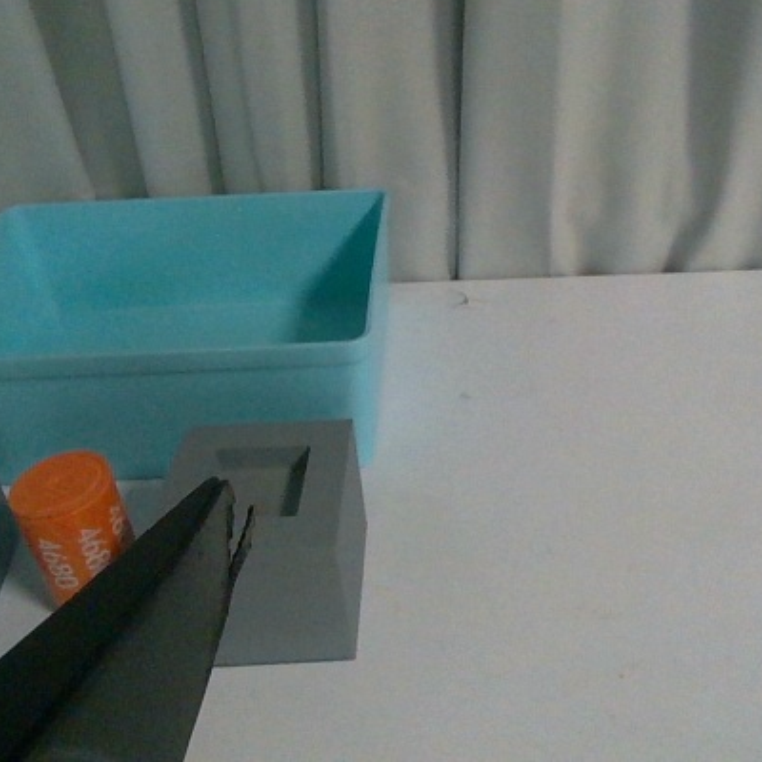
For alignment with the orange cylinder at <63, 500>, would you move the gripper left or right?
That's left.
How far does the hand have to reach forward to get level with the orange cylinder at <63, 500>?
Roughly 18.7 cm.
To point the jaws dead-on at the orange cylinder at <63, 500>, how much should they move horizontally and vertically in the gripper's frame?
You'd move 19.0 cm left and 18.4 cm down.
